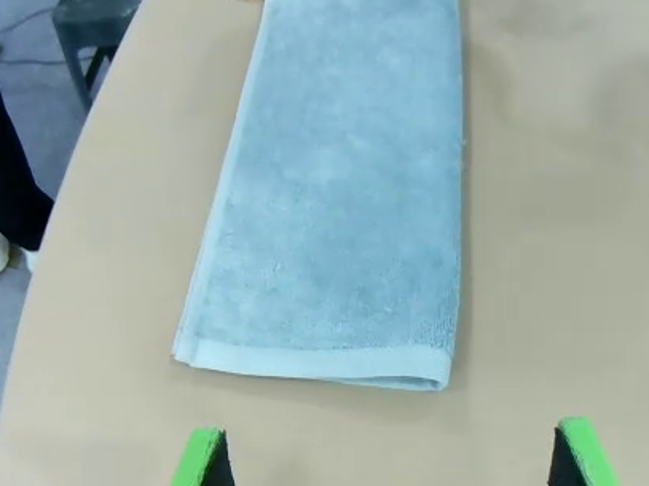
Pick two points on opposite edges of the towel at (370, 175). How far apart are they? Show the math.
Actual size ≈ 16.5 cm
Edge pixels: (224, 162), (459, 183)
Size in pixels = sqrt((459 - 224)^2 + (183 - 162)^2) = 236 px
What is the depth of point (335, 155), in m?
0.398
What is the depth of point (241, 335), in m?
0.345
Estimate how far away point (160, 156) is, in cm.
39.8
